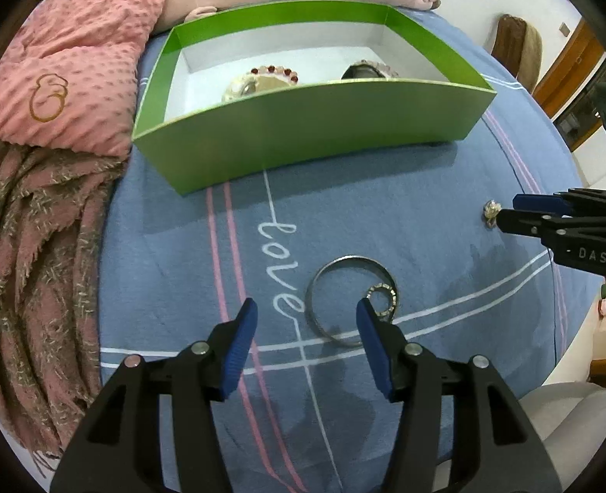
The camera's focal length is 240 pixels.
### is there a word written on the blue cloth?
Yes, there is.

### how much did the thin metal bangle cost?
Can't tell from the photo.

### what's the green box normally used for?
It's used for storing or carrying small items.

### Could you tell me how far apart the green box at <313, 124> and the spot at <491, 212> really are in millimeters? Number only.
171

